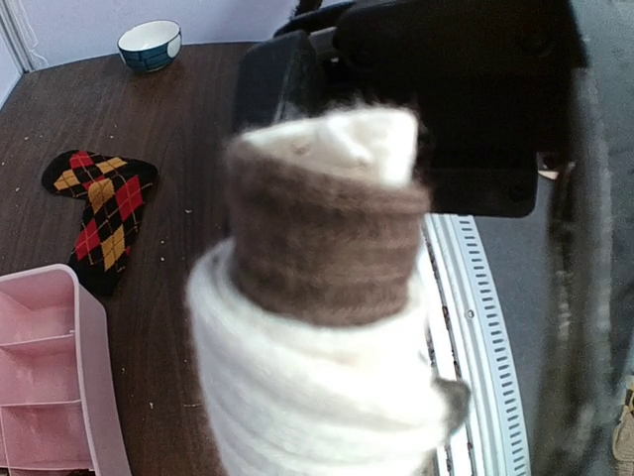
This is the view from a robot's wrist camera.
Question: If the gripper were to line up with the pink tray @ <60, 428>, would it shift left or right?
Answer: Should be left.

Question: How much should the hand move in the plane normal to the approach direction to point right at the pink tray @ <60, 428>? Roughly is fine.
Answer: Shift 28 centimeters left and 19 centimeters down.

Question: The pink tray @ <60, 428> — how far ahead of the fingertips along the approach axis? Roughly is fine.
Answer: Around 7 centimeters to go.

